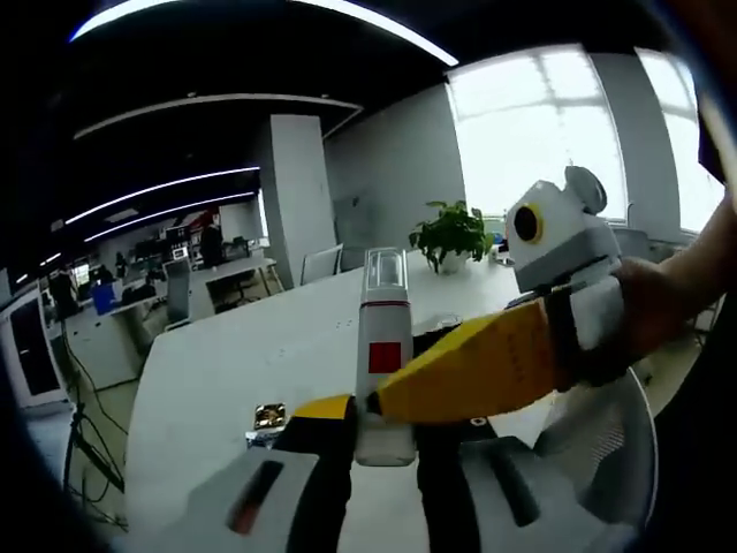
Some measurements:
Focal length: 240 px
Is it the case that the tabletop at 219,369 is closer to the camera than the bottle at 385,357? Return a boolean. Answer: false
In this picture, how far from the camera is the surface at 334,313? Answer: 84.4cm
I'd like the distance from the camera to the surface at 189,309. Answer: 151.8cm
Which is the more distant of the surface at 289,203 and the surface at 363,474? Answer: the surface at 289,203
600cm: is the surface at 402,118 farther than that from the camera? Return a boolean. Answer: false
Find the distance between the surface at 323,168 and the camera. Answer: 302.2cm
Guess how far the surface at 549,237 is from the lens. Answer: 11.7cm
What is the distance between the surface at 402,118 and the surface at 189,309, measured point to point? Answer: 315.6cm
